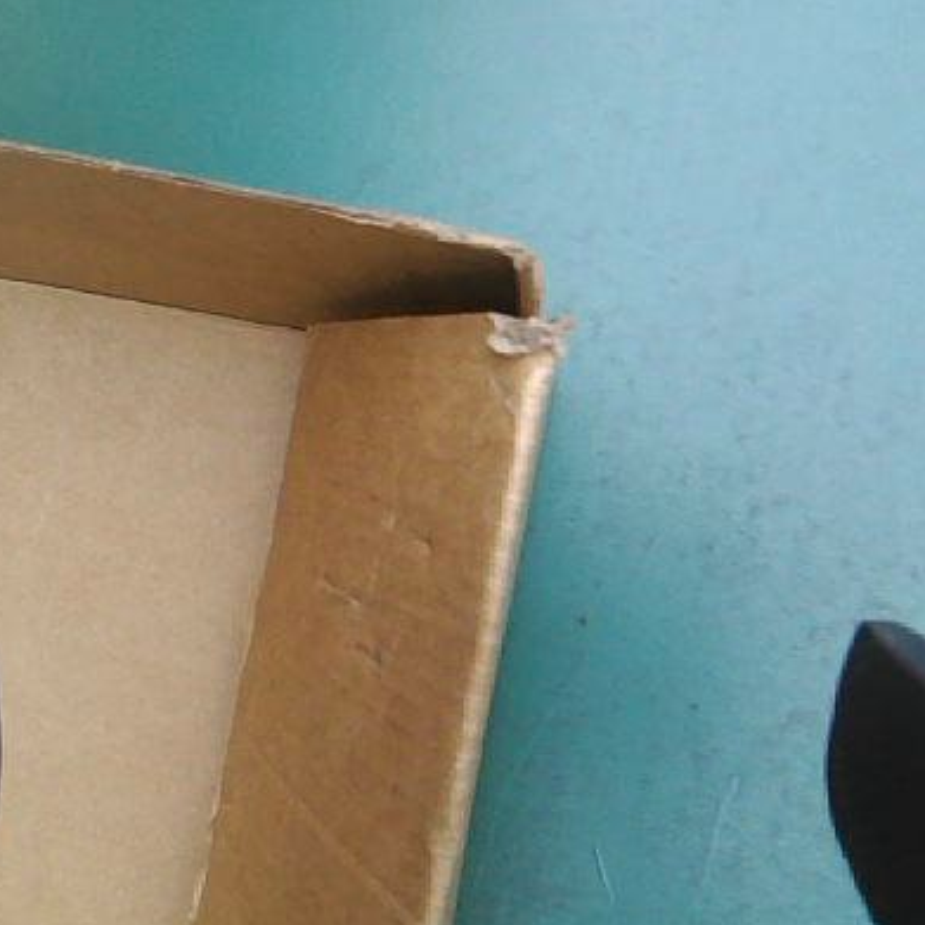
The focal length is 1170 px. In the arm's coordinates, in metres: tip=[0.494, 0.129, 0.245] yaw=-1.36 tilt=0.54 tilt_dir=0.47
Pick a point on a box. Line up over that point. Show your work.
Box: pixel (197, 438)
Where the gripper would land: (454, 669)
Error right in the picture ≈ -0.074 m
Error up in the picture ≈ 0.046 m
Picture right, in the arm's axes = (cos(yaw), sin(yaw)) = (cos(-1.36), sin(-1.36)) = (0.209, -0.978)
Picture up, in the arm's axes = (-sin(yaw), cos(yaw)) = (0.978, 0.209)
Move = error right × picture right + error up × picture up = -0.074 × (0.209, -0.978) + 0.046 × (0.978, 0.209) = (0.030, 0.082) m
New position = tip + move = (0.494, 0.129) + (0.030, 0.082) = (0.524, 0.211) m
Distance to move = √(0.030² + 0.082²) = 0.087 m
Already lined up (within 0.02 m)? 0.087 ≥ 0.02, so no
